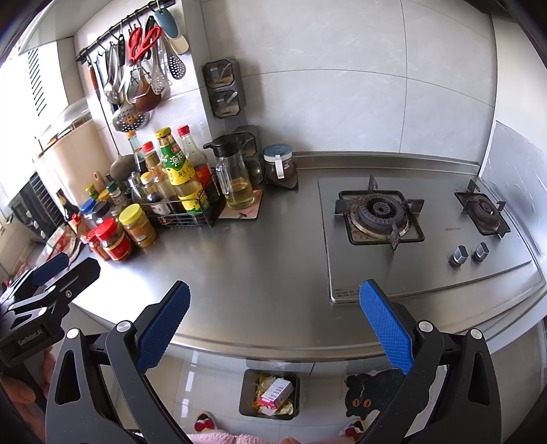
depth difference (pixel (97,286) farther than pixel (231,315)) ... 7.1 centimetres.
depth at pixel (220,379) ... 87.3 centimetres.
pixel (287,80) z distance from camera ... 50.5 centimetres.
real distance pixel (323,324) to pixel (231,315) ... 16.5 centimetres.
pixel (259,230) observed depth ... 50.5 centimetres.
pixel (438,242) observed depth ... 38.3 centimetres.
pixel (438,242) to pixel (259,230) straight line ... 43.9 centimetres.
